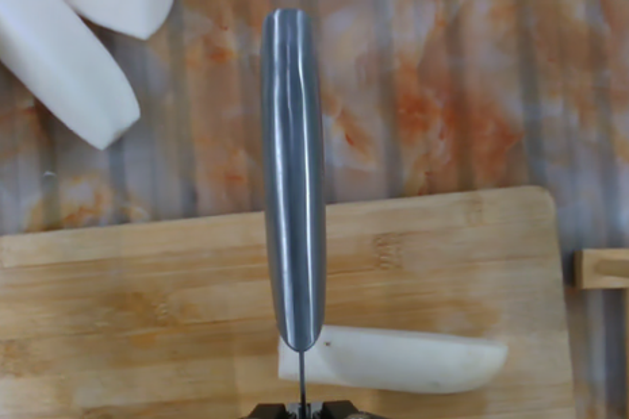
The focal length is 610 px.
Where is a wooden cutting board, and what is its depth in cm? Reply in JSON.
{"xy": [117, 335], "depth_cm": 33.9}
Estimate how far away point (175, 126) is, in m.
0.358
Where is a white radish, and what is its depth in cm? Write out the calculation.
Location: (360, 357)
Endpoints: (402, 391), (407, 331)
Span in pixels = sqrt((407 - 402)^2 + (391 - 331)^2) = 60 px
Real span: about 3.1 cm
Distance from the camera = focal length * real span / span in pixels = 610 * 3.1 / 60 = 31.5 cm
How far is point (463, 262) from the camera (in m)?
0.334
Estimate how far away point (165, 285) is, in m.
0.339
